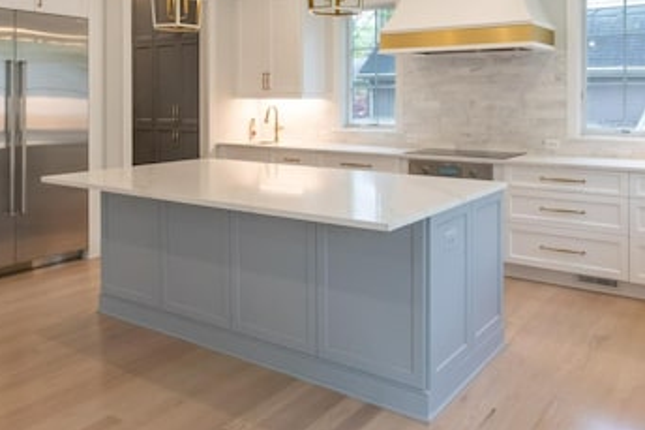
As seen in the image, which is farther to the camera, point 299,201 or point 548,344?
point 548,344

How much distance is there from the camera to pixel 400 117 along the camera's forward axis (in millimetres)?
5326

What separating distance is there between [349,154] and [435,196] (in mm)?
2418

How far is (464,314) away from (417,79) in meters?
2.86

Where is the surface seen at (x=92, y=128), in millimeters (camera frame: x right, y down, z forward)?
(-1835, -713, 5045)

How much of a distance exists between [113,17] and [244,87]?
1412mm

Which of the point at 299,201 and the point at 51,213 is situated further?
the point at 51,213

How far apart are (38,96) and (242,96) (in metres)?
1.94

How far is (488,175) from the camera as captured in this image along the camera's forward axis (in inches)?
170

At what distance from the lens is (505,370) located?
3.00 metres

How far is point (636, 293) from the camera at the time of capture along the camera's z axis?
13.0 feet

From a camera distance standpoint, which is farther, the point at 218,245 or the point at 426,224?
the point at 218,245

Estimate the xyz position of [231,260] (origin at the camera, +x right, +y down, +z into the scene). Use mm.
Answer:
(-454, 218, 3214)

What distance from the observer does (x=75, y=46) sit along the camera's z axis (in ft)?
15.9

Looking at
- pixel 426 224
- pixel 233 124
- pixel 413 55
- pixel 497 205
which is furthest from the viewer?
pixel 233 124

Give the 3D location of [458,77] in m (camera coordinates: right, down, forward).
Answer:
(1.15, -1.15, 4.94)

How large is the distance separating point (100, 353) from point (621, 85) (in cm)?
387

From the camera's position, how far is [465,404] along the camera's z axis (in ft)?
8.88

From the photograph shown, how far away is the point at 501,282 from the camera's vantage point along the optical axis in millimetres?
3237

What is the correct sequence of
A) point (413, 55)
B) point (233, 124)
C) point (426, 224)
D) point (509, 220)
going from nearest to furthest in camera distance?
point (426, 224) < point (509, 220) < point (413, 55) < point (233, 124)

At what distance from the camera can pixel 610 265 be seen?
3.93 m

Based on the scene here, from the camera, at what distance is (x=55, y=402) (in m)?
2.88

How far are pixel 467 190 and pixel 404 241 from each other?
1.55 feet
